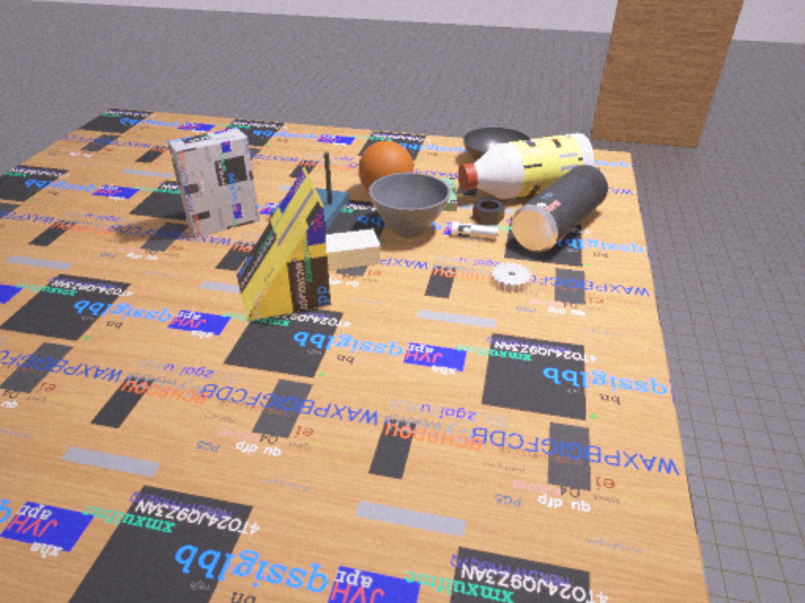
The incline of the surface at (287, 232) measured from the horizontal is 53°.
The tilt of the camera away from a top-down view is 54°.
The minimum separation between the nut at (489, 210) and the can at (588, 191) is 3.0cm.
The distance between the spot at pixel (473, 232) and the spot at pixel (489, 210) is 4.2cm.
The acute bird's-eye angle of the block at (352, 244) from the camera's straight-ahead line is 75°.
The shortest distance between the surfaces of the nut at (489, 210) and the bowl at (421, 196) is 4.1cm.
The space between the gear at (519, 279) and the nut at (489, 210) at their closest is 9.0cm.
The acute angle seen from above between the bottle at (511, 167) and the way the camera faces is 71°.
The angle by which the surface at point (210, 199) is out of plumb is 0°.
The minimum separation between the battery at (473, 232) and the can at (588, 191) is 1.6cm.
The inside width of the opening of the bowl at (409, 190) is 8.3cm.
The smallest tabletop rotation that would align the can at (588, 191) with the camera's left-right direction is 52°.
